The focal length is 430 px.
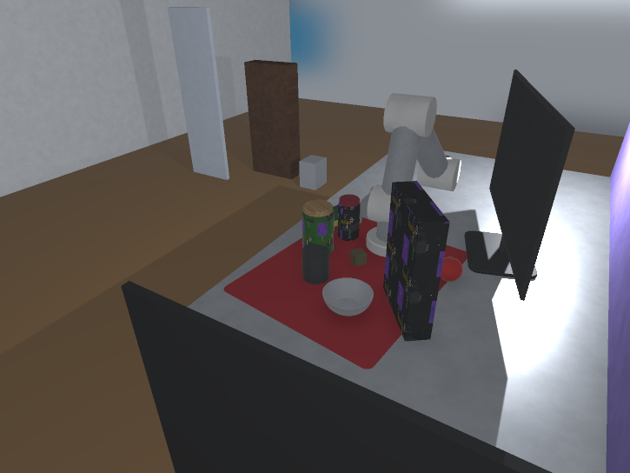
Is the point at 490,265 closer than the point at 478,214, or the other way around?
the point at 490,265

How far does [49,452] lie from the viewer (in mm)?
1497

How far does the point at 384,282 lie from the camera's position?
1070mm

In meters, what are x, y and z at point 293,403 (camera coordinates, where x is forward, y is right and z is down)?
(0.717, -0.036, 0.278)

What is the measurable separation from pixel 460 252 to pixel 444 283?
167 mm

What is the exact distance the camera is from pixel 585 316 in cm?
98.7

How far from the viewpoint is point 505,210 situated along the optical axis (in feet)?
3.81

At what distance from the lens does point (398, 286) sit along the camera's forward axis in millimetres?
945

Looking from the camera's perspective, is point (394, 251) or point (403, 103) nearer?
point (394, 251)

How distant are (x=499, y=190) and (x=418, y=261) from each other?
59.4 cm

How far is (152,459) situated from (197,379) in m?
0.84

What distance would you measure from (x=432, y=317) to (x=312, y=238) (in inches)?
16.17

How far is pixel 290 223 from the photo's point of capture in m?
2.94

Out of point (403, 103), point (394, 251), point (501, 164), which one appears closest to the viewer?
point (394, 251)

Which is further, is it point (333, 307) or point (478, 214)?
point (478, 214)

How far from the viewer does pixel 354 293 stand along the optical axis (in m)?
1.04

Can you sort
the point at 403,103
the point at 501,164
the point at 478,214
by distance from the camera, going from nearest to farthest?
the point at 403,103 → the point at 501,164 → the point at 478,214

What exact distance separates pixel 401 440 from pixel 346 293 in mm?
463

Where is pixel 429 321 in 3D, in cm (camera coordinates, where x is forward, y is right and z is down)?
(90.0, 24.0, 17.7)

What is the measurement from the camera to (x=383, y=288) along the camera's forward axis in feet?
3.55

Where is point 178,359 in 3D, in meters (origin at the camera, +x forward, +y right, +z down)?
(0.866, -0.276, 0.250)

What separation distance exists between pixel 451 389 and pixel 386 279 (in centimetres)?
31.0

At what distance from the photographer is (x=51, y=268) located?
2.49 metres
